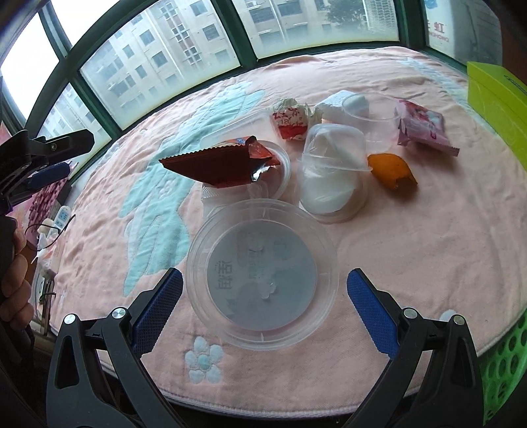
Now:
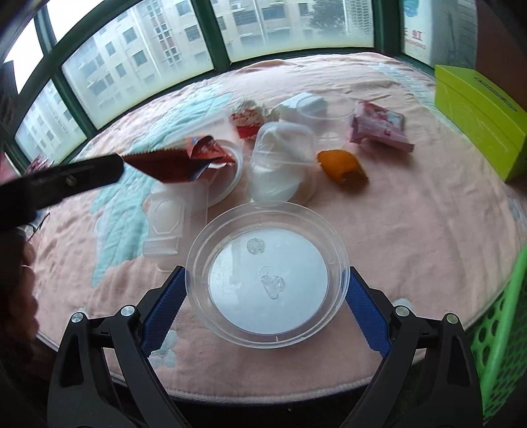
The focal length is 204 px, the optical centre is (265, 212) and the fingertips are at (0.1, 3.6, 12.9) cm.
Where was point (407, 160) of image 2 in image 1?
[451, 164]
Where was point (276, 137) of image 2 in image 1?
[329, 140]
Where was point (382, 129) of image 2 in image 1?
[427, 131]
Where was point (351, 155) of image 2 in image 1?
[401, 159]
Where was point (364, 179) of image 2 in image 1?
[414, 185]
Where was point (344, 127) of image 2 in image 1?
[390, 129]
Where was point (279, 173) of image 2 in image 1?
[333, 179]
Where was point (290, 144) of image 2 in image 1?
[343, 148]
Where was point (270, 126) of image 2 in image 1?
[321, 127]
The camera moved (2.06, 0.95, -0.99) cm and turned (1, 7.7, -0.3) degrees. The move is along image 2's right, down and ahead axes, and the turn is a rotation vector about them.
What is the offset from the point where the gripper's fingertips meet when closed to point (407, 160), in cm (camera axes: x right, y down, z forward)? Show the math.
In image 1: (451, 164)
Lens distortion: too large to triangulate
Depth ≈ 17.8 cm
Right of the camera ≈ 15.6 cm
Down from the camera ≈ -5.7 cm
Offset = (right, down, depth) − fingertips = (15.6, -5.7, 17.8) − (0.1, 3.6, 12.9) = (15.5, -9.3, 4.9) cm
Between the fingers? no
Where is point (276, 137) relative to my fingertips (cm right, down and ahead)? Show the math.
In image 1: (329, 140)
Lens distortion: too large to triangulate
Depth ≈ 16.0 cm
Right of the camera ≈ 0.9 cm
Down from the camera ≈ -6.2 cm
Offset = (right, down, depth) − fingertips = (0.9, -6.2, 16.0) − (0.1, 3.6, 12.9) = (0.8, -9.8, 3.1) cm
Between the fingers? no
